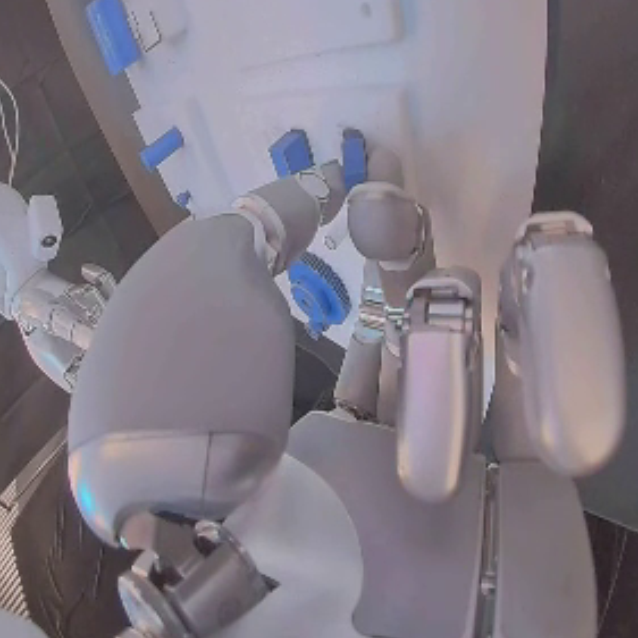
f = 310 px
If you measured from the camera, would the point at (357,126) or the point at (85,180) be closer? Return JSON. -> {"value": "point at (357,126)"}
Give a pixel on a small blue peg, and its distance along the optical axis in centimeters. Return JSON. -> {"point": [355, 155], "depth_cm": 11.7}
